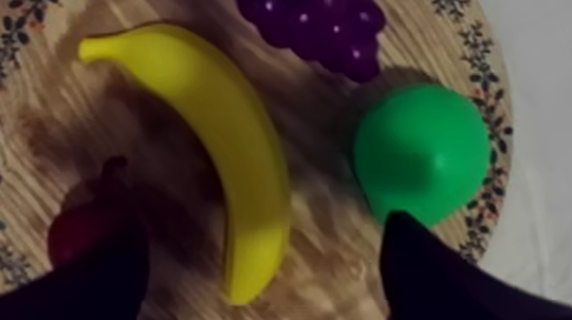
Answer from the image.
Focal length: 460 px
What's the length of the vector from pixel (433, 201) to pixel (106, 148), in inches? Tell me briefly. Measured in 3D, the distance from pixel (433, 201) to pixel (106, 148) is 6.1 inches.
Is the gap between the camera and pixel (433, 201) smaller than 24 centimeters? Yes.
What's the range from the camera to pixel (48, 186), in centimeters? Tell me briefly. The depth of pixel (48, 186) is 20.4 centimeters.
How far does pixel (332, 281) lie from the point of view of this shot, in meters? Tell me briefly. Measured from the camera, pixel (332, 281) is 0.245 meters away.
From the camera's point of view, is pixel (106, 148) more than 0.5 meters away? No.
